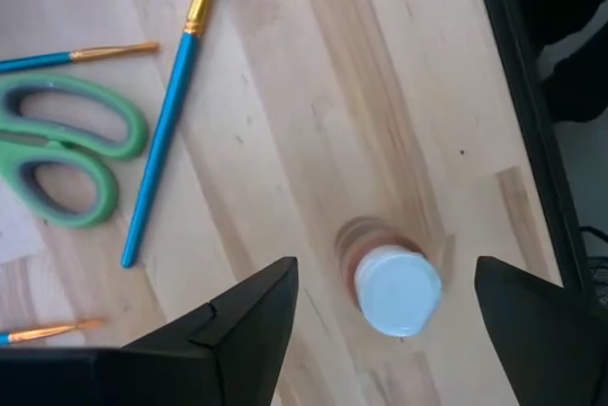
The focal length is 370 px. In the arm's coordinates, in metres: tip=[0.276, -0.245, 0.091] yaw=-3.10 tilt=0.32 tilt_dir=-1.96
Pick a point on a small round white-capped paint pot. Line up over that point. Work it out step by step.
Small round white-capped paint pot: at (390, 289)
Where the gripper would land: (386, 266)
Error right in the image ~ 0.001 m
Error up in the image ~ -0.007 m
Image right, in the arm's axes = (cos(yaw), sin(yaw)) = (cos(-3.10), sin(-3.10)) = (-0.999, -0.042)
Image up, in the arm's axes = (-sin(yaw), cos(yaw)) = (0.042, -0.999)
Move = error right * image right + error up * image up = 0.001 * (-0.999, -0.042) + (-0.007) * (0.042, -0.999) = (-0.001, 0.007) m
New position = tip + move = (0.276, -0.245) + (-0.001, 0.007) = (0.275, -0.238) m
Distance to move = sqrt((-0.001)**2 + 0.007**2) = 0.007 m
Lined up already (within 0.02 m)? 0.007 < 0.02, so yes
